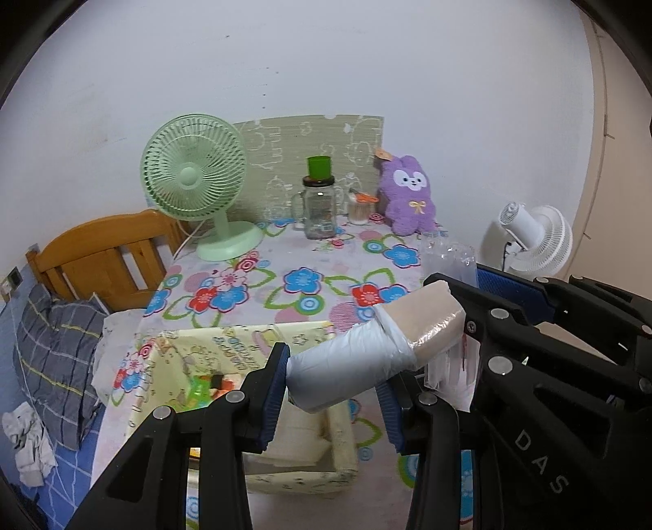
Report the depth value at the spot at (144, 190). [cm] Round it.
37 cm
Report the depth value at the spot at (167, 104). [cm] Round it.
42 cm
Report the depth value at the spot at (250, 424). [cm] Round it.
7 cm
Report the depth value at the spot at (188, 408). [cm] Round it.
23 cm
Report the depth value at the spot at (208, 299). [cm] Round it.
43 cm
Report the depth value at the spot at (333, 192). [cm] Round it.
53 cm
